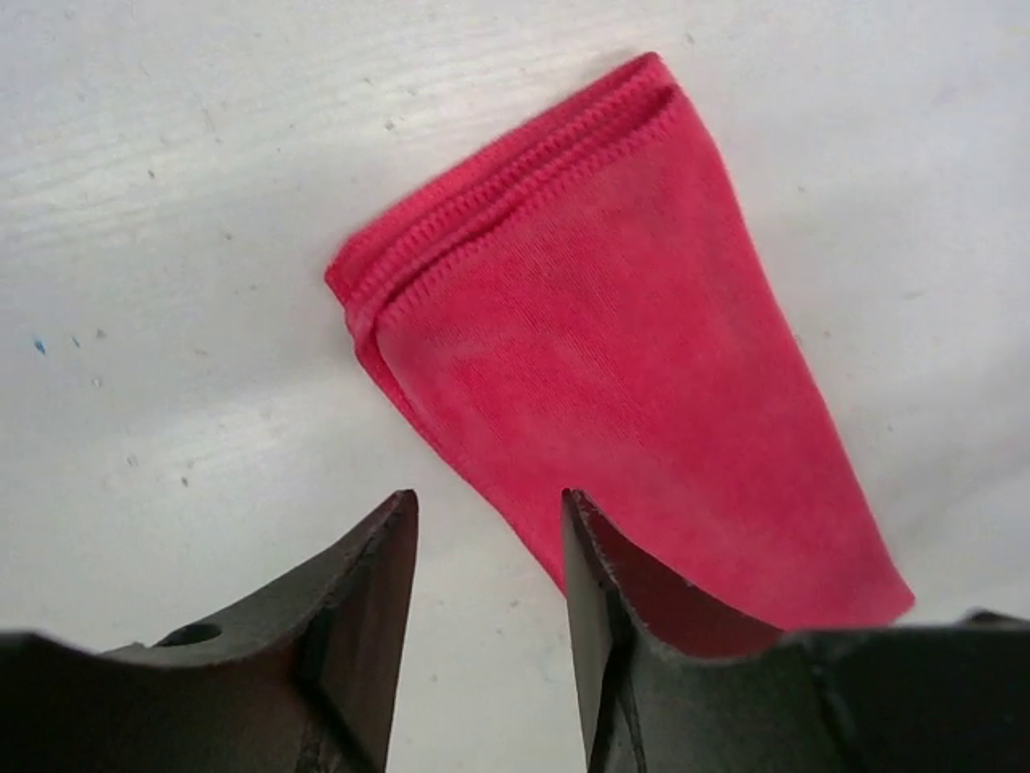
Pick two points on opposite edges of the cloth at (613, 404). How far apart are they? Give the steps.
Actual size ≈ 15.0 cm
Endpoints: (459, 472), (788, 328)
Size in the image = sqrt((788 - 459)^2 + (472 - 328)^2) = 359 px
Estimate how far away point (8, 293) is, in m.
0.194
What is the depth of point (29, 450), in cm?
21.0
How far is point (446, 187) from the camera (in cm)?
21.5
